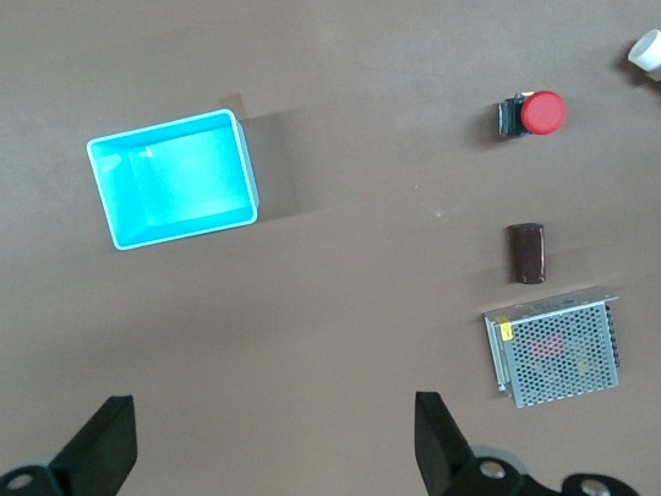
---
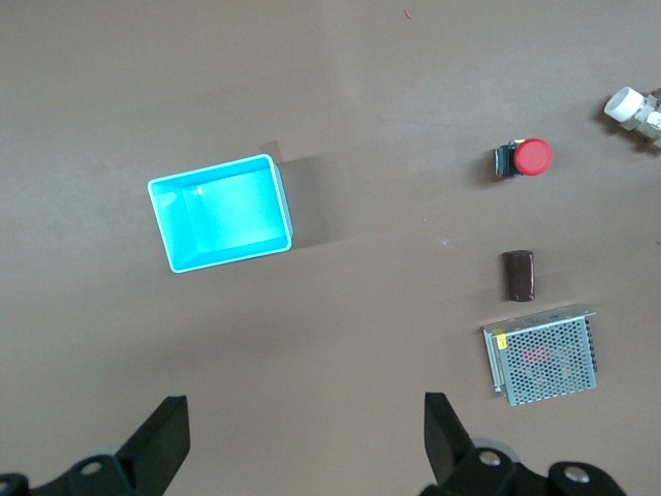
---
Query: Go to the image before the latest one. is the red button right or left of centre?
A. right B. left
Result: A
